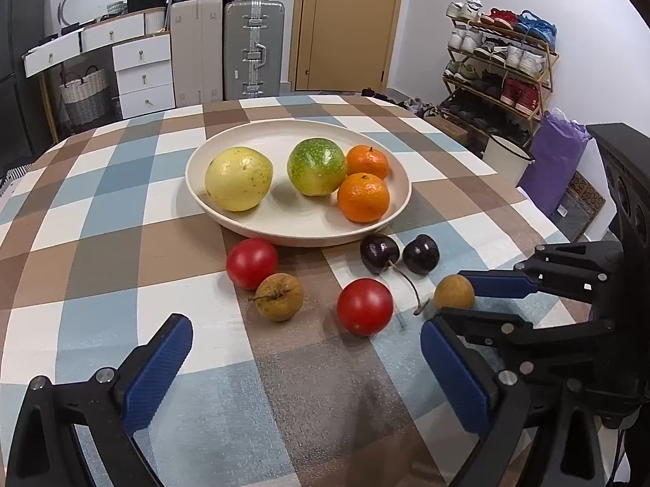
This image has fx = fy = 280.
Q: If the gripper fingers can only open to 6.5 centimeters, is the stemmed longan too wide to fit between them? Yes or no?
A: No.
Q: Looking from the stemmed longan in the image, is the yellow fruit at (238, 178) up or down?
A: up
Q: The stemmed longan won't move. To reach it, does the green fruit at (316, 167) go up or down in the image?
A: down
